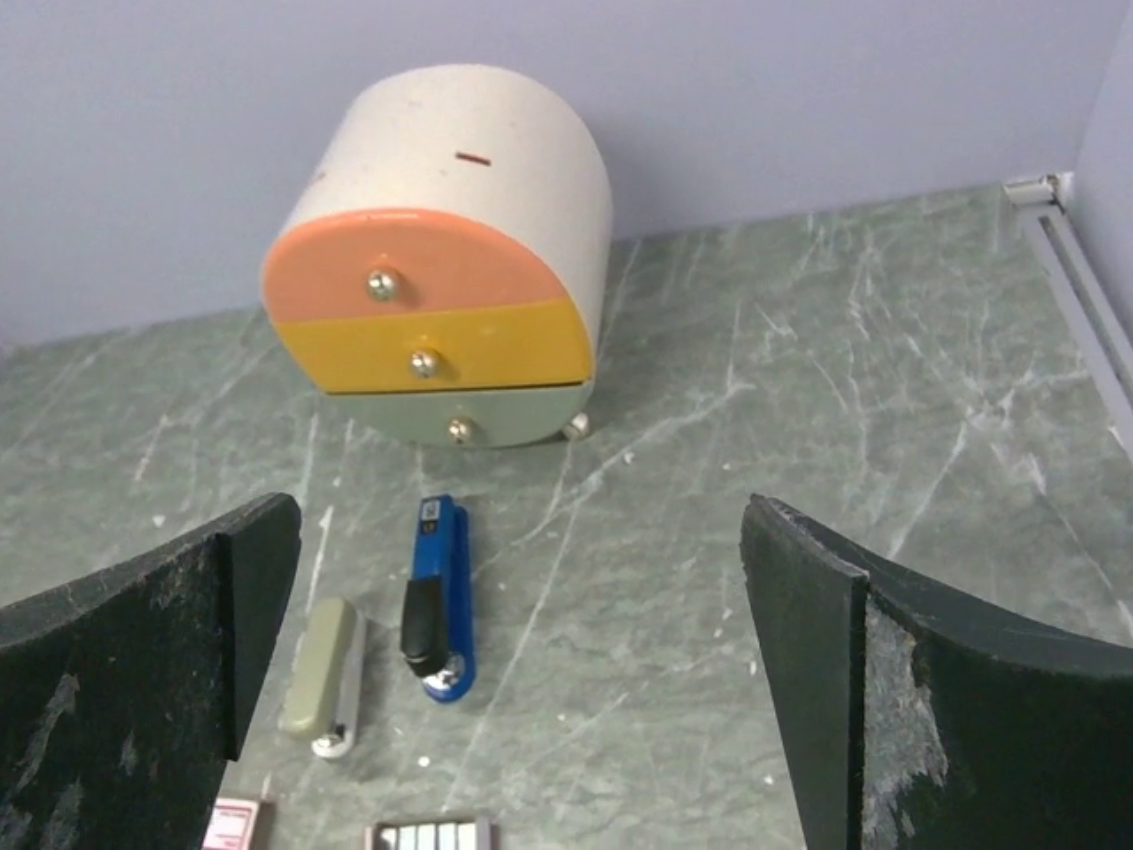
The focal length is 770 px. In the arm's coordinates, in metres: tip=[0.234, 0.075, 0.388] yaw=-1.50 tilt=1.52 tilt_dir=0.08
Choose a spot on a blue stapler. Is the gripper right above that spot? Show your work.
Blue stapler: pixel (436, 601)
Where the gripper would land: (702, 840)
Offset right in the picture ≈ -0.157 m
Offset up in the picture ≈ 0.144 m
Picture right, in the arm's axes = (cos(yaw), sin(yaw)) = (cos(-1.50), sin(-1.50)) = (0.071, -0.997)
Picture up, in the arm's axes = (-sin(yaw), cos(yaw)) = (0.997, 0.071)
Move = offset right * picture right + offset up * picture up = -0.157 * (0.071, -0.997) + 0.144 * (0.997, 0.071) = (0.132, 0.167) m
New position = tip + move = (0.234, 0.075) + (0.132, 0.167) = (0.366, 0.242) m
Length of the move = sqrt(0.132^2 + 0.167^2) = 0.213 m
Lined up (within 0.02 m)? 0.213 >= 0.02, so no
